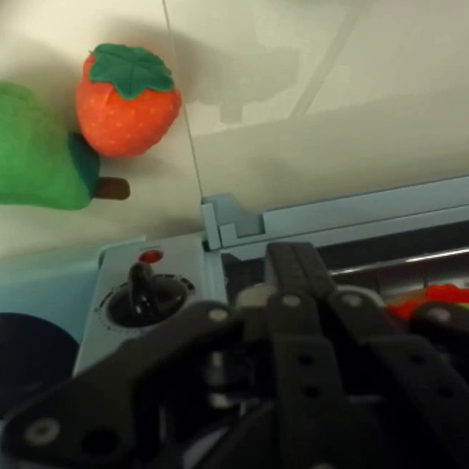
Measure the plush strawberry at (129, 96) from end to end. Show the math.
Physical size ≈ 5.3 cm
Opposite edges: (129, 46), (129, 156)
Apparent size = 156 − 46 = 110 px
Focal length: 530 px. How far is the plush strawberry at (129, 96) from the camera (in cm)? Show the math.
Depth = focal length × physical size / apparent size = 530 × 5.3 / 110 = 25.5 cm
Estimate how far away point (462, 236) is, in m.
0.283
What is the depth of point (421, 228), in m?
0.274
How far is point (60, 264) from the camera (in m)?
0.299
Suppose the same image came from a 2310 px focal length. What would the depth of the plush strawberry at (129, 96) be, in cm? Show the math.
Depth = focal length × physical size / apparent size = 2310 × 5.3 / 110 = 111.3 cm
